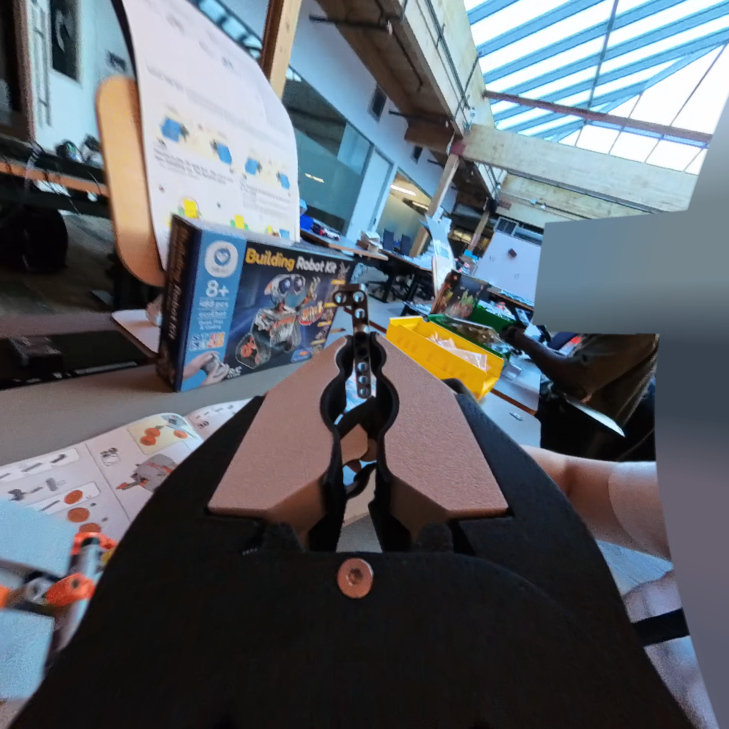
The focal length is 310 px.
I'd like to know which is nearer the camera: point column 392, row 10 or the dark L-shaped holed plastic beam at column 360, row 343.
the dark L-shaped holed plastic beam at column 360, row 343
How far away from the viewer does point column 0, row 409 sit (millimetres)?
314 millimetres
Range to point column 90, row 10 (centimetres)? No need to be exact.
283 centimetres
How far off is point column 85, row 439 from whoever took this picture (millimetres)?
319 millimetres
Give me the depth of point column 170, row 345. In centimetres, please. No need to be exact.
41 centimetres
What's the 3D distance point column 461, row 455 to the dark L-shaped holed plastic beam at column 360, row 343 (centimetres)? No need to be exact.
7 centimetres
